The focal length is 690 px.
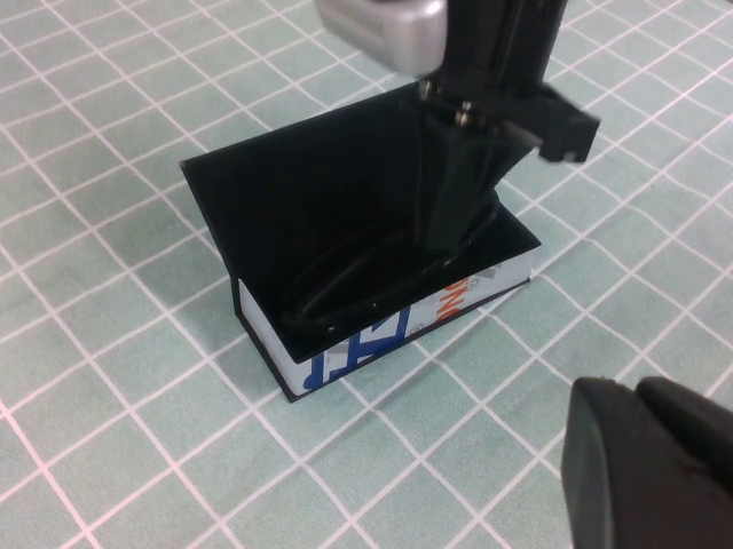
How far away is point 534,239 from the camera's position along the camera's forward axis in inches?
15.91

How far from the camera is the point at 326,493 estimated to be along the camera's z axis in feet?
1.105

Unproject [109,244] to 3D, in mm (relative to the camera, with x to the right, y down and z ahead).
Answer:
(-153, -25, 421)

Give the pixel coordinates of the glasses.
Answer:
(345, 281)

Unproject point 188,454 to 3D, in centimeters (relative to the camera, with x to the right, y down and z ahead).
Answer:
(-8.6, 8.4, 34.4)

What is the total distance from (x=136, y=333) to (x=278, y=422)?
0.316 ft

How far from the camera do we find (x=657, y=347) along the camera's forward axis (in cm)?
40.4

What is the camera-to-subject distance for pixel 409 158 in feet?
1.312

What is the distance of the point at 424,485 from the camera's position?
0.343m

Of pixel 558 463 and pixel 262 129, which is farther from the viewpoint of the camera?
pixel 262 129

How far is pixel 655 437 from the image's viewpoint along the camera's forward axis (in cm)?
8.9

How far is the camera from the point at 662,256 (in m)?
0.446

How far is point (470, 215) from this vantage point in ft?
1.177

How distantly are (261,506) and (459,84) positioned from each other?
0.214 meters

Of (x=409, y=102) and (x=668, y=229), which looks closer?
(x=409, y=102)

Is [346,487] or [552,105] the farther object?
[346,487]

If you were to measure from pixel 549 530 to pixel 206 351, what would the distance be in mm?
198

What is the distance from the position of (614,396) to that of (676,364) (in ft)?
1.079
